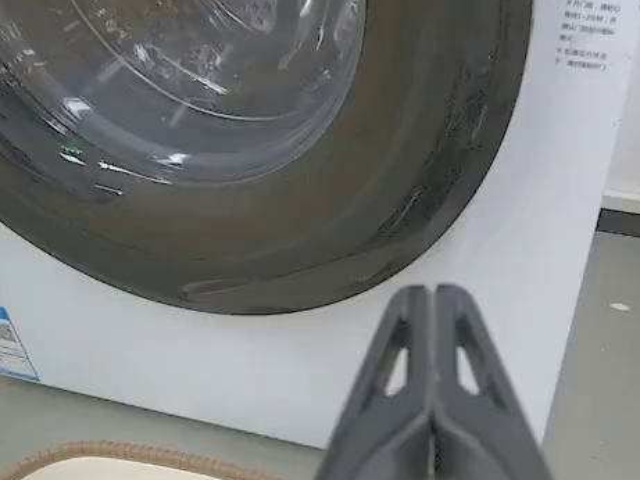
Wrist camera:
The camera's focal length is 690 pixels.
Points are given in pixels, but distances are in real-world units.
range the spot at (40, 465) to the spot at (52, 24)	33.0 centimetres
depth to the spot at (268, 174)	48.6 centimetres
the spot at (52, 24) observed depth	53.9 centimetres
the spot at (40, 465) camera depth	54.3 centimetres
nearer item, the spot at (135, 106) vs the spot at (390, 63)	The spot at (390, 63)
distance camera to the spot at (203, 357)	65.3 centimetres
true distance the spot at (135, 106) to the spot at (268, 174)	14.1 centimetres
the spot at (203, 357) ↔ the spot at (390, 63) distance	37.1 centimetres
